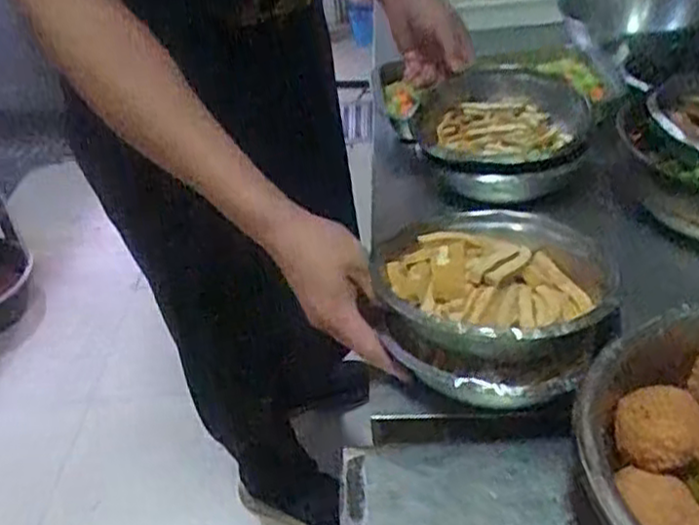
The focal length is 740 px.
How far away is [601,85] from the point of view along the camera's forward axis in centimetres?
108.5

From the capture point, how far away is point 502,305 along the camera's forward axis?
24.24 inches

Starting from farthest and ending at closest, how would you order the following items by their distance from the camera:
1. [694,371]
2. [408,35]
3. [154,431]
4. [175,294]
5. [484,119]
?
[154,431] > [175,294] > [408,35] > [484,119] > [694,371]

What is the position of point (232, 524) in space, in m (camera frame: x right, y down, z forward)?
(-0.221, 0.494, 1.401)

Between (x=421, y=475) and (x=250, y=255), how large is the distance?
1.712 feet

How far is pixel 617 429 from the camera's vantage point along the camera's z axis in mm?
519

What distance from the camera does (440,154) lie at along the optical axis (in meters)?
0.92

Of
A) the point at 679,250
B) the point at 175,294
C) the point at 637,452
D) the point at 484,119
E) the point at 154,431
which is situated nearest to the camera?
the point at 637,452

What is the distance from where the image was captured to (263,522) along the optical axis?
4.606 ft

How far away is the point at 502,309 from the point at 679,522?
0.20 m

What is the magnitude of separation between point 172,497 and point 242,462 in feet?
0.56

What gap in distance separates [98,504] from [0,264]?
0.60 meters

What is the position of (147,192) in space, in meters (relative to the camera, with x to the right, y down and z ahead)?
(-0.237, -0.082, 0.870)

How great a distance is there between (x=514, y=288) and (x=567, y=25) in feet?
2.40

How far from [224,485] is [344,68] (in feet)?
5.42

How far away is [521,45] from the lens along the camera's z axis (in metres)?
1.09

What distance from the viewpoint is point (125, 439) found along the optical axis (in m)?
1.65

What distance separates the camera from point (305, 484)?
4.646 ft

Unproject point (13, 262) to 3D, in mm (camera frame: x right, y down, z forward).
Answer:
(-775, 1, 1702)

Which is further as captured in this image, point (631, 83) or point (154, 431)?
point (154, 431)

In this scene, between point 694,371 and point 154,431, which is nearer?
point 694,371

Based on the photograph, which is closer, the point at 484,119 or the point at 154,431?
the point at 484,119

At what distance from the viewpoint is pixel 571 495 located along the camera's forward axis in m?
0.56
